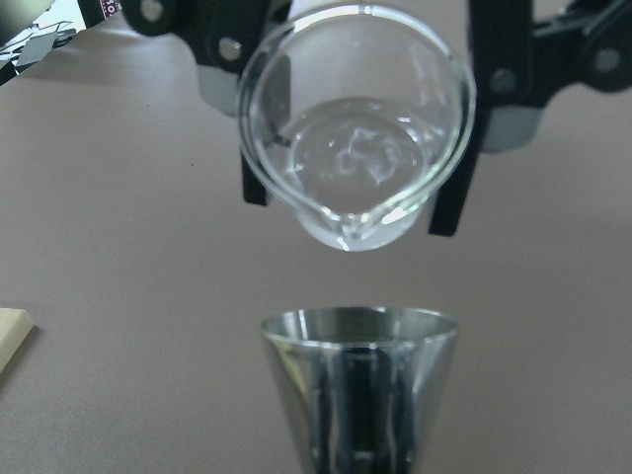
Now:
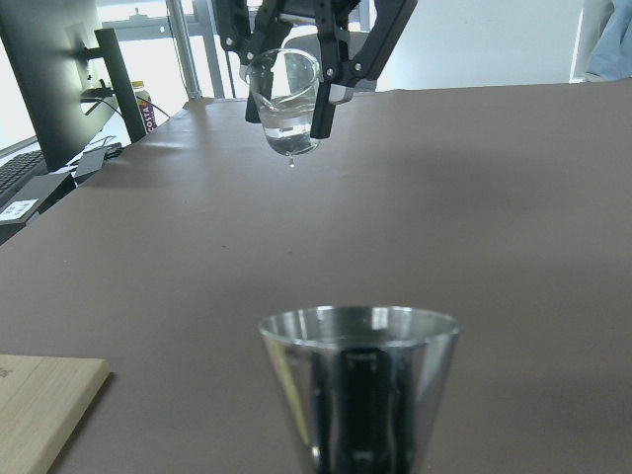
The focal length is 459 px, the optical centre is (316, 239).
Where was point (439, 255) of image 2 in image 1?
hidden
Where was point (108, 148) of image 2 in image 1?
[60, 34]
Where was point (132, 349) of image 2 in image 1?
[67, 293]
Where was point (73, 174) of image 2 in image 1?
[15, 63]
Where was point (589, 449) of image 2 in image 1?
out of view
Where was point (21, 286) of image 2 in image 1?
out of view
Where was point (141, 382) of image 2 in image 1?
[76, 341]
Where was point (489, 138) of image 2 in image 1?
hidden
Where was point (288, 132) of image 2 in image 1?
moved
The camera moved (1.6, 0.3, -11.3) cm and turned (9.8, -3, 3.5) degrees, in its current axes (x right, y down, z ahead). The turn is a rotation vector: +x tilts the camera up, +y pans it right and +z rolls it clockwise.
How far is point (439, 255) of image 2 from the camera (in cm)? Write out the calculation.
Match in image 1: hidden, so can't triangulate
Estimated depth ≈ 56.3 cm
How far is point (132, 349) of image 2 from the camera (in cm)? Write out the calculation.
Match in image 1: (67, 293)
Lens distortion: small
Without the rotation = (67, 293) rotated by (-9.8, 3, -3.5) degrees = (95, 387)
Parallax in y = 387 - 349 = 38 px
Pixels from centre = 387 - 239 = 148 px
Depth = (focal length × move down - pixels from centre × move ahead) / parallax = (459 × 0.3 - 148 × (-11.3)) / 38 = (137.7 - (-1672.4)) / 38 = 1810.1 / 38 = 47.6 cm
